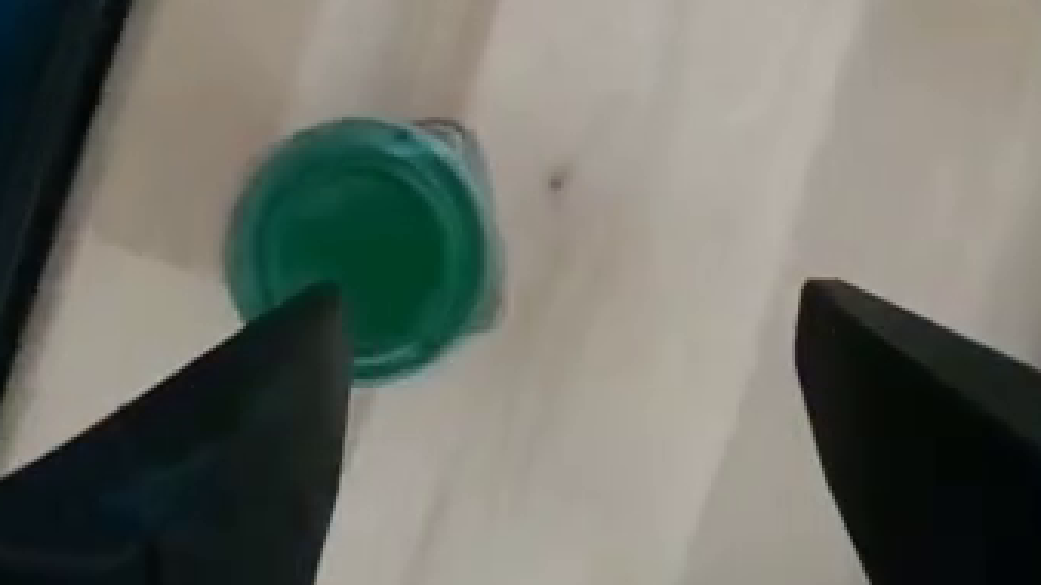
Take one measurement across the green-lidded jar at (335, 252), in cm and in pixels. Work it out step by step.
Real span ≈ 4.6 cm
Edge pixels: (226, 252), (500, 252)
Apparent span = 500 − 226 = 274 px
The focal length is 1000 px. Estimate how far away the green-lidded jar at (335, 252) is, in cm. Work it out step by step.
Depth = focal length × real span / apparent span = 1000 × 4.6 / 274 = 16.8 cm
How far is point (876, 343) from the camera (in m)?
0.088
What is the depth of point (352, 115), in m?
0.274
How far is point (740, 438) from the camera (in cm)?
26.9
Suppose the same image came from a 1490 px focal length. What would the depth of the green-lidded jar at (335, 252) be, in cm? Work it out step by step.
Depth = focal length × real span / apparent span = 1490 × 4.6 / 274 = 25.0 cm
